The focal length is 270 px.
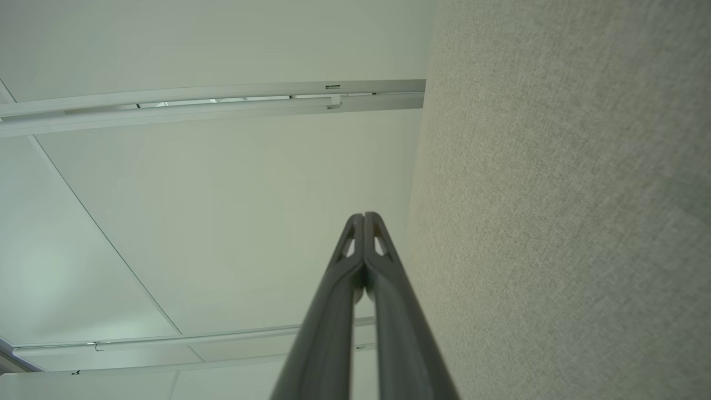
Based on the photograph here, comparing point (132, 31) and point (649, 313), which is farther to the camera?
point (132, 31)

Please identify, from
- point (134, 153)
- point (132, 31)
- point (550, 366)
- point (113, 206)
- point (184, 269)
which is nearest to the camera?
point (550, 366)

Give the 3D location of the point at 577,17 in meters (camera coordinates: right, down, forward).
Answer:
(0.117, -0.096, 0.139)

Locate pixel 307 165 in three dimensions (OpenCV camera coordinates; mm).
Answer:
(-134, -93, 769)

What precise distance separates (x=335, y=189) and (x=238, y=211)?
30.1cm

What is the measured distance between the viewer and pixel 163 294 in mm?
975

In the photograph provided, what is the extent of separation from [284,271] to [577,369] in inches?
37.01

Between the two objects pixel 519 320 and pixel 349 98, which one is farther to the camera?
pixel 349 98

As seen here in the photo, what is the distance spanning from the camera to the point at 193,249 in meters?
0.879

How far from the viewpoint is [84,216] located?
0.748 metres

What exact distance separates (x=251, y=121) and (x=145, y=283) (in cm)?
72.1

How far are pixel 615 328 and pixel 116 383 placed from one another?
5.511 feet

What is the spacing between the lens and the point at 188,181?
0.746 meters

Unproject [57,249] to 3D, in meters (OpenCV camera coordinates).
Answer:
(-0.915, 0.157, 0.799)

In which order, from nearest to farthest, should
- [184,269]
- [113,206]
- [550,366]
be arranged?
1. [550,366]
2. [113,206]
3. [184,269]

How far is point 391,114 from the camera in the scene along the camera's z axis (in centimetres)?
71.6

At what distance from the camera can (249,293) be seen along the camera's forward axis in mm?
1036

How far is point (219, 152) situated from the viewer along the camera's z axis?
2.348ft

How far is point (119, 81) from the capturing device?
625 mm

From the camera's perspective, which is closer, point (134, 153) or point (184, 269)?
point (134, 153)

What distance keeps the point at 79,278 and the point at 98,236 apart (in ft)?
0.765

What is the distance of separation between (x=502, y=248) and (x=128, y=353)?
1546mm

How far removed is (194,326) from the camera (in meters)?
1.102
